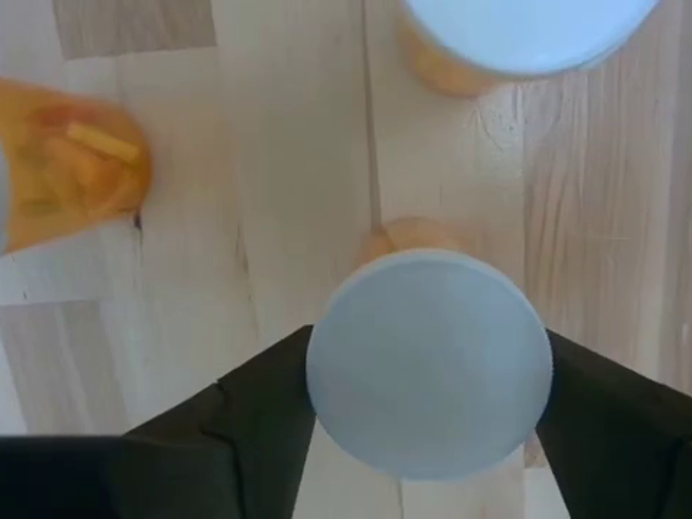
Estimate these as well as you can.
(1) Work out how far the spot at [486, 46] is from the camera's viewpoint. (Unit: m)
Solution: ~0.071 m
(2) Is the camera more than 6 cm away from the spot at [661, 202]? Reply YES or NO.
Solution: YES
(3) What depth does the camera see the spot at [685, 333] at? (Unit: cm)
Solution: ~14.3 cm
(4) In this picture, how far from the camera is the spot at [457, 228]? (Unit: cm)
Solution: ~14.3 cm
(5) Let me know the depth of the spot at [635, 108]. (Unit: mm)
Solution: ~130 mm
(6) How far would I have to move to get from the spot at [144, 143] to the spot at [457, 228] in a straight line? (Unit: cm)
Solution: ~9.9 cm
